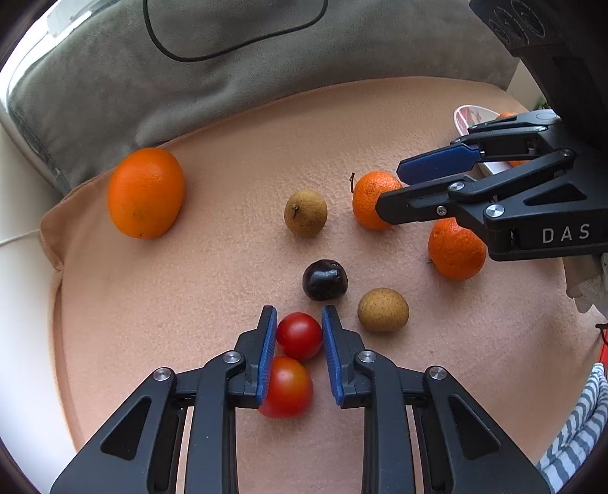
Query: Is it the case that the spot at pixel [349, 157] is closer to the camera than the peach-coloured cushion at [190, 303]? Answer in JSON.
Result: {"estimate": false}
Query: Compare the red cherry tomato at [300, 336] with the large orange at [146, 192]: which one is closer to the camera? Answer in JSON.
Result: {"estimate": "red cherry tomato"}
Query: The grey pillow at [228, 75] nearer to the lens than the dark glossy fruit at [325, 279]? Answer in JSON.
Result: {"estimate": false}
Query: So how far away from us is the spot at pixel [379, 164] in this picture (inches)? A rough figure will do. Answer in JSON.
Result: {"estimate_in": 7}
